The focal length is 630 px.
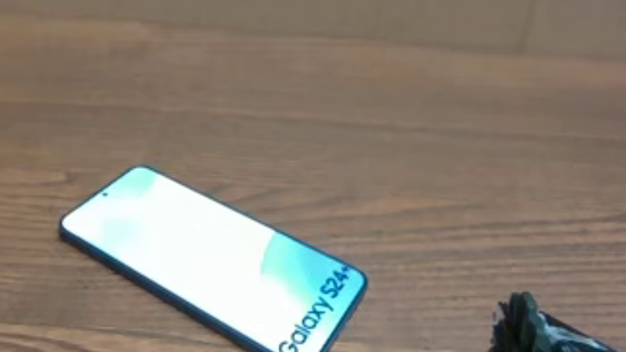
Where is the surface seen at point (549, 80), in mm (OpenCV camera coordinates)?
(211, -89, 608)

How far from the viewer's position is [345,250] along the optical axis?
0.371 meters

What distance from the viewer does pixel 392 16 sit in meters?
0.622

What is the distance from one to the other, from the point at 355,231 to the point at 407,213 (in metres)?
0.042

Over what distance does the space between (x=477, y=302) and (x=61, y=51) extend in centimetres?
38.2

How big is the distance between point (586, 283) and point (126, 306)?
9.95 inches

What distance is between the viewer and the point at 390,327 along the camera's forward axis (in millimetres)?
332

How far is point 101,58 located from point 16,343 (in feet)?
0.980

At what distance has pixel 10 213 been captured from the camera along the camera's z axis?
1.132 ft

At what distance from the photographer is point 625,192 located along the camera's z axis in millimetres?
472

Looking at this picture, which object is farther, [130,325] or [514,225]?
[514,225]

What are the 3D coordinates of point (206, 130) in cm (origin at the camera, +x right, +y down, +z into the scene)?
(-7.7, -3.3, 44.9)

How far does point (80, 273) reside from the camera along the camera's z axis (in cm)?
31.9

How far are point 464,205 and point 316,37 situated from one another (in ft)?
0.849

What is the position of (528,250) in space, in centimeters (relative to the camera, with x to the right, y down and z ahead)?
(12.3, 4.2, 40.0)

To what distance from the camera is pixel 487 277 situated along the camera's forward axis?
375 millimetres

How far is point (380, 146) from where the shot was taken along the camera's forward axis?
0.469m

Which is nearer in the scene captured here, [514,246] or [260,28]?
[514,246]

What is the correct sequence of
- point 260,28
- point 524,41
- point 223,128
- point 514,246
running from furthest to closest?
1. point 524,41
2. point 260,28
3. point 223,128
4. point 514,246

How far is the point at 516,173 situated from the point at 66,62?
358 millimetres

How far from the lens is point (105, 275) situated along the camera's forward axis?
1.055 ft

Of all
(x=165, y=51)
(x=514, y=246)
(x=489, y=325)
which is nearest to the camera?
(x=489, y=325)

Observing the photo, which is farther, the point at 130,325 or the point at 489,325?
the point at 489,325
